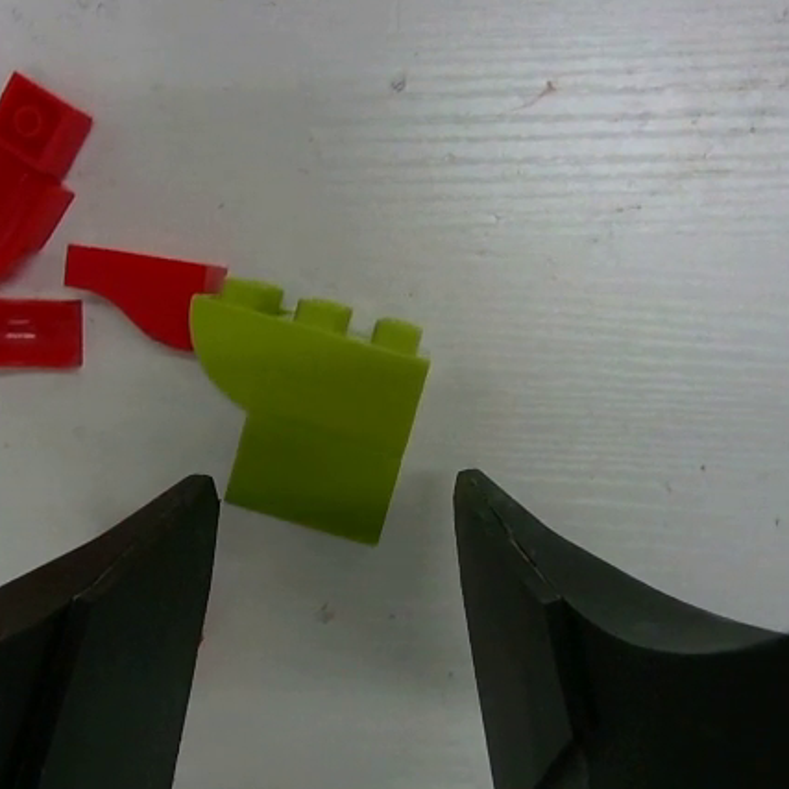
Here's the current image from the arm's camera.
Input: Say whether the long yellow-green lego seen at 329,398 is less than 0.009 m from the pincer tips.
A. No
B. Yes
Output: A
